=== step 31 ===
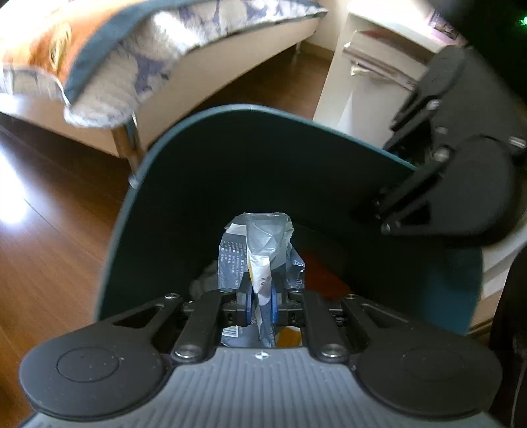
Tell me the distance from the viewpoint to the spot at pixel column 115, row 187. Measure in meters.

0.501 m

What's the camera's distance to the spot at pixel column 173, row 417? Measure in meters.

0.035 m

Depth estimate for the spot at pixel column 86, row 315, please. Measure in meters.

0.317 m

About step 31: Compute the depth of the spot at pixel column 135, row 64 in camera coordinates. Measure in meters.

0.229 m

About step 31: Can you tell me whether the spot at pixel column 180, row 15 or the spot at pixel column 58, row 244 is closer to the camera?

the spot at pixel column 180, row 15

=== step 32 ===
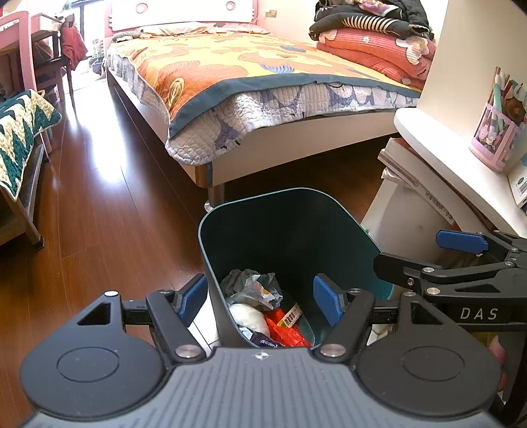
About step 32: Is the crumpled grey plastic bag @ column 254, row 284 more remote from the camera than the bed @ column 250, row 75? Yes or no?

no

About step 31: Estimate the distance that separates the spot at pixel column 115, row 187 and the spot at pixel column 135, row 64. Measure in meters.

0.350 m

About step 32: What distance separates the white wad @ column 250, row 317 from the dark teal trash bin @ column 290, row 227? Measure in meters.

0.158 m

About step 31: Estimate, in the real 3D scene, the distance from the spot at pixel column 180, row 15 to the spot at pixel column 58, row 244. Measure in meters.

0.476 m

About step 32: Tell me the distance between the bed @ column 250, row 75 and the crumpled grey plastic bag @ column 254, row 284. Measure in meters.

0.376 m

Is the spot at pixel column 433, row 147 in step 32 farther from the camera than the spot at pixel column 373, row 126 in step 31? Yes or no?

no

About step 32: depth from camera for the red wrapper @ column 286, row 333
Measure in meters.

0.371 m

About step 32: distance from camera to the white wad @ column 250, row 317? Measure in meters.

0.332 m

